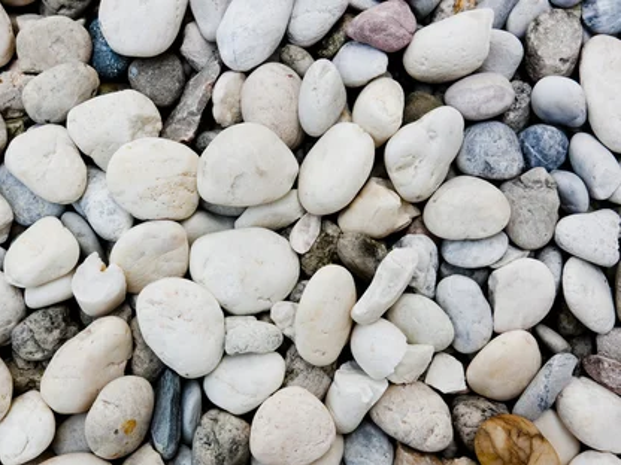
Input: Give me the depth of the large white stone at pixel 245,269.
Output: About 40.5 cm from the camera.
Input: Give me the depth of the gray pebble at pixel 167,415.
Output: About 40.5 cm from the camera.
Input: Give me the depth of pixel 500,114.
Output: About 41.7 cm from the camera.
Input: Give me the depth of pixel 91,61.
Output: About 43.8 cm from the camera.
Input: Give me the depth of pixel 190,195.
Output: About 41.6 cm from the camera.
Input: Give me the depth of pixel 463,60.
Output: About 40.8 cm from the camera.
Input: need distance the gray pebble at pixel 167,415 to pixel 91,61
Output: approx 14.4 cm
